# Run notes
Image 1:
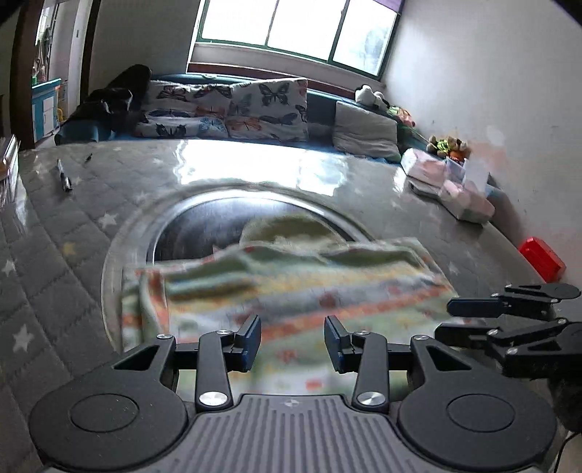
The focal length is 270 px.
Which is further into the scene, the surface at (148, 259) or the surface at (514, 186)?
the surface at (514, 186)
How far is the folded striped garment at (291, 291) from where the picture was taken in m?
0.207 m
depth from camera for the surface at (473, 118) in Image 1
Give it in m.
1.624 m
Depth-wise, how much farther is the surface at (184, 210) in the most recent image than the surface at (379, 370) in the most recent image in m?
0.221 m
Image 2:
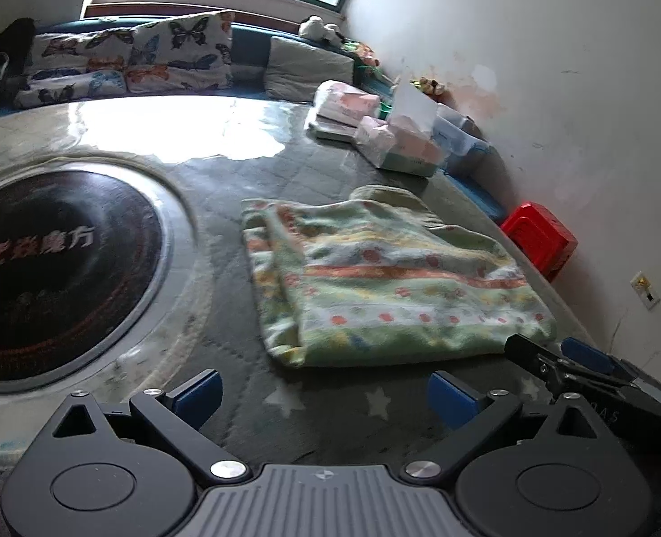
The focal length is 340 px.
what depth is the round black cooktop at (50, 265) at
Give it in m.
0.178 m
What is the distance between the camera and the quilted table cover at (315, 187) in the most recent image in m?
0.371 m
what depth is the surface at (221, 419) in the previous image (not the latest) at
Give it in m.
0.051 m
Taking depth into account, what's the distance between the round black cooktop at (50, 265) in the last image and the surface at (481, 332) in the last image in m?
0.341 m
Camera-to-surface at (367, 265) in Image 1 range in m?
0.269 m
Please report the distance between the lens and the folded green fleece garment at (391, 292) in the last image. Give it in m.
0.251 m
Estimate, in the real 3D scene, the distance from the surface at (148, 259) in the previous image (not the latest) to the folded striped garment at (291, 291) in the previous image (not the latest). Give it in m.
0.135 m
